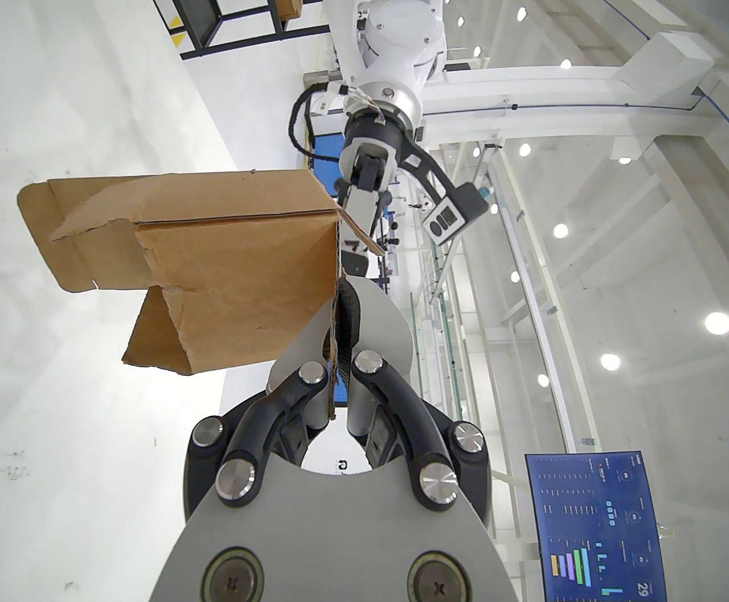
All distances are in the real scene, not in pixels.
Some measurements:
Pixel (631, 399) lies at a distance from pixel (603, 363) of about 46 cm.
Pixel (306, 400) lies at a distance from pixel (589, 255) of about 458 cm.
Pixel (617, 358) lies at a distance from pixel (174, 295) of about 436 cm.
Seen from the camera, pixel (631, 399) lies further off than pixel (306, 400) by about 265 cm.
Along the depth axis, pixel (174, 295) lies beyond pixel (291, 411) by 4 cm.
